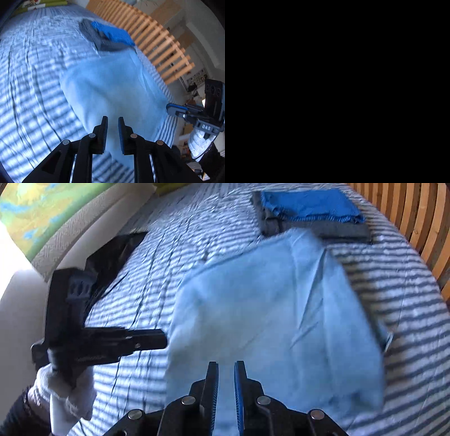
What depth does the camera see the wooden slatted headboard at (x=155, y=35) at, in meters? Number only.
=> 0.424
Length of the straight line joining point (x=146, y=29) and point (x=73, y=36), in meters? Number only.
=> 0.492
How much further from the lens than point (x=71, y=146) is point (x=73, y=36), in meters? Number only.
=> 0.174
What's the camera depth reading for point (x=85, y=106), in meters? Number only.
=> 0.154
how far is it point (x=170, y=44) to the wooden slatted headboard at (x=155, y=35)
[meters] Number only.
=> 0.123
